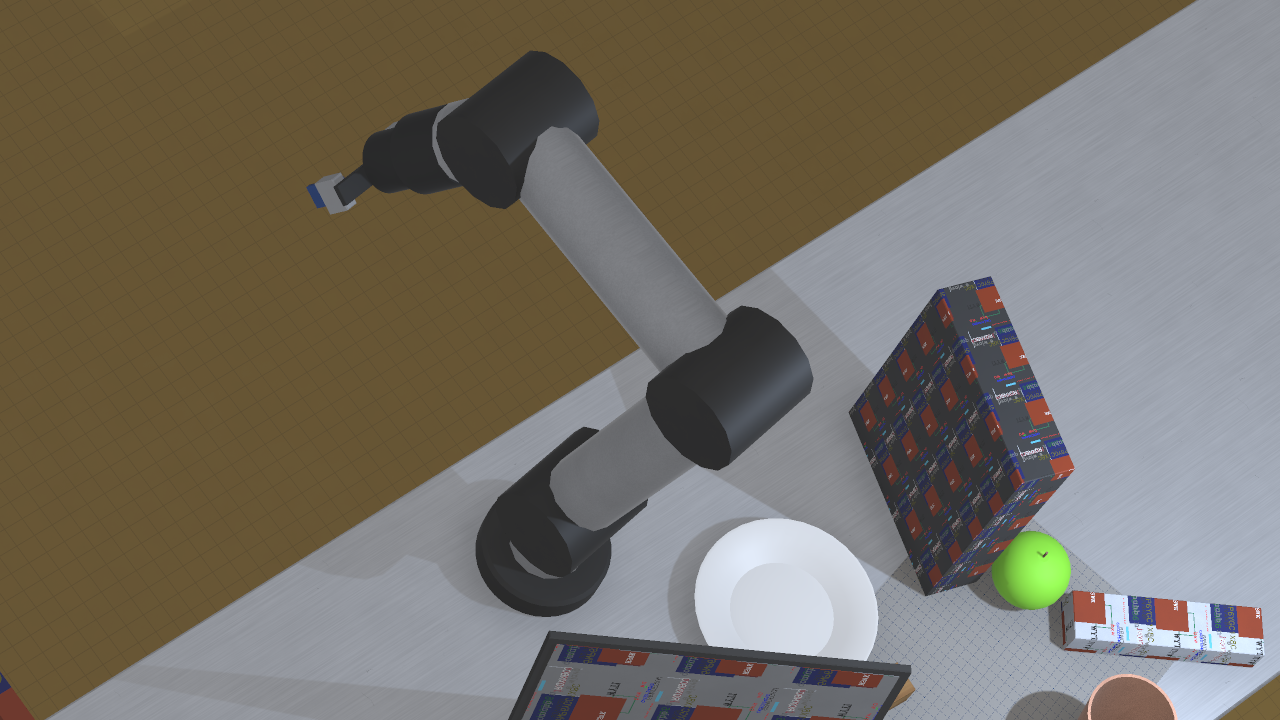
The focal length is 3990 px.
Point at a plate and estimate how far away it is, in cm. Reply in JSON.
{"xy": [786, 593], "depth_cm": 387.7}
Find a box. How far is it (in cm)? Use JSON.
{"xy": [960, 436], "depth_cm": 376.6}
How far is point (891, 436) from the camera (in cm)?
390.5
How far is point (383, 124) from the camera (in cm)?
481.6
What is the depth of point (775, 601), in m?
3.871
